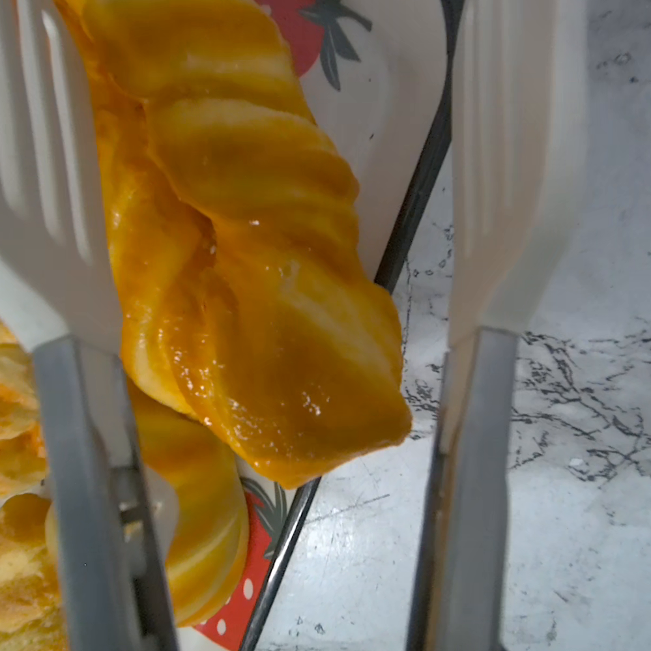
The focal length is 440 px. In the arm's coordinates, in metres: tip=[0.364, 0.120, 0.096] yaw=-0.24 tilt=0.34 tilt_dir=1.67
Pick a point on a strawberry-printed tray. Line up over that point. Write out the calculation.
Strawberry-printed tray: pixel (370, 30)
Spot straight below the gripper: (314, 470)
Offset right in the image ~ 0.018 m
Offset up in the image ~ 0.140 m
Image right, in the arm's axes = (cos(yaw), sin(yaw)) = (cos(-0.24), sin(-0.24)) = (0.971, -0.238)
Image up, in the arm's axes = (-sin(yaw), cos(yaw)) = (0.238, 0.971)
Move = offset right * image right + offset up * image up = 0.018 * (0.971, -0.238) + 0.140 * (0.238, 0.971) = (0.051, 0.132) m
New position = tip + move = (0.364, 0.120) + (0.051, 0.132) = (0.415, 0.252) m
Length of the move = sqrt(0.051**2 + 0.132**2) = 0.142 m
Lined up before moving (within 0.02 m)? 0.142 >= 0.02, so no
